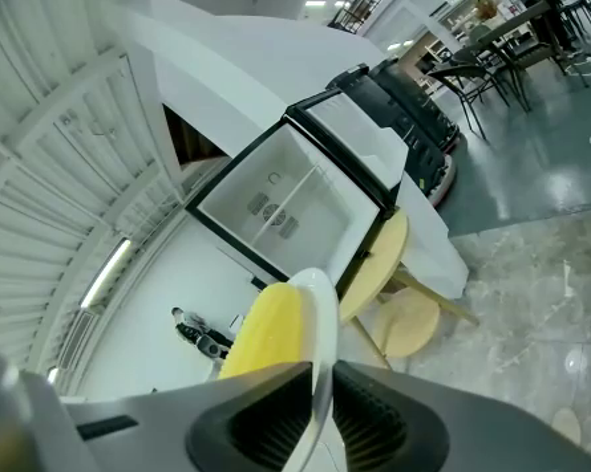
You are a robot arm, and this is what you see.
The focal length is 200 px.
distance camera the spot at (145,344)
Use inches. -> Close to 118.3in.
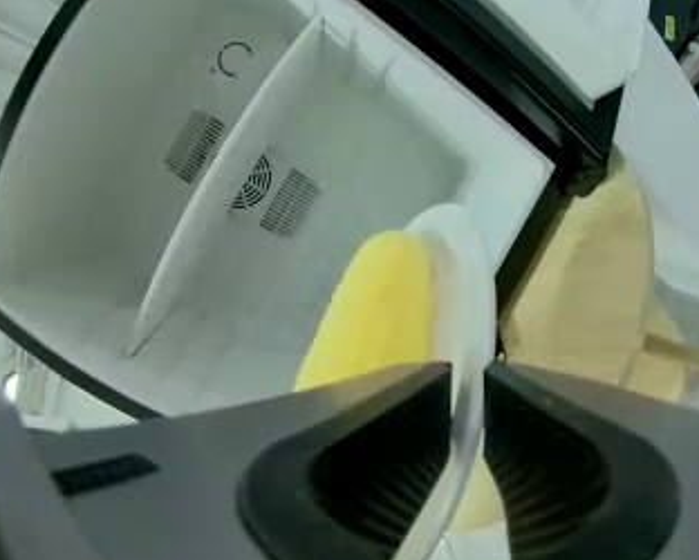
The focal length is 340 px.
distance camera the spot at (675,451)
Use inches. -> Close to 1.7in.
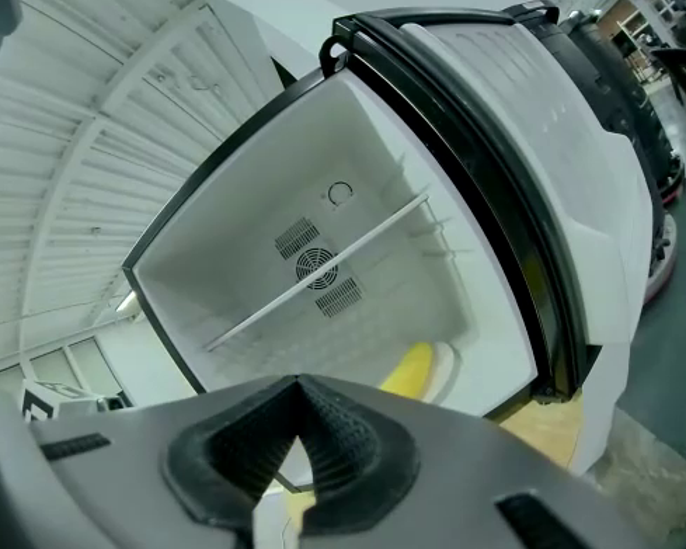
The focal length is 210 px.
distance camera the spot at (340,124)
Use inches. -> Close to 9.4in.
